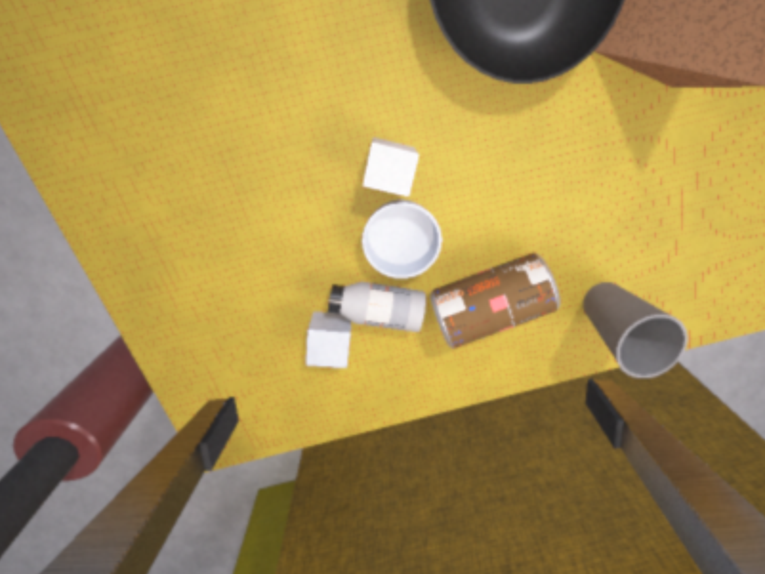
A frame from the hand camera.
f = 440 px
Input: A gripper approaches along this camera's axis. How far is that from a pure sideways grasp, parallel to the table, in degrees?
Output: 66
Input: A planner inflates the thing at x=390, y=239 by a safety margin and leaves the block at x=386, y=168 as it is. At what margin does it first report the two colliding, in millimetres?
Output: 12
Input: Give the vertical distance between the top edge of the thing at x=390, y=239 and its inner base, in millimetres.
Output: 25
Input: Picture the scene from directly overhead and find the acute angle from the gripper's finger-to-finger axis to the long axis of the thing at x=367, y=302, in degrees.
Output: 14
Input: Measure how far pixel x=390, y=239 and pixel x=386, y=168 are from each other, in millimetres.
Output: 92
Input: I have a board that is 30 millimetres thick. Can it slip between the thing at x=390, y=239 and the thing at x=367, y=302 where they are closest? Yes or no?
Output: No.
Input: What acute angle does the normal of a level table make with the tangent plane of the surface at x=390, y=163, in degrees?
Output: 90
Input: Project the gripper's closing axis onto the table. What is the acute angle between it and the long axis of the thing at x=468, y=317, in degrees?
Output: 18
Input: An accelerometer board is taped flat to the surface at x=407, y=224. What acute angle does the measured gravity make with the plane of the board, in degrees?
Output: 90
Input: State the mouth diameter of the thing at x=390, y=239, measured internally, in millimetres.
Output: 73
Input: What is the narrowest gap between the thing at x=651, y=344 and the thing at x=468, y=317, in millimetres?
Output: 47
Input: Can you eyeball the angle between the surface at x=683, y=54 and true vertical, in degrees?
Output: 39
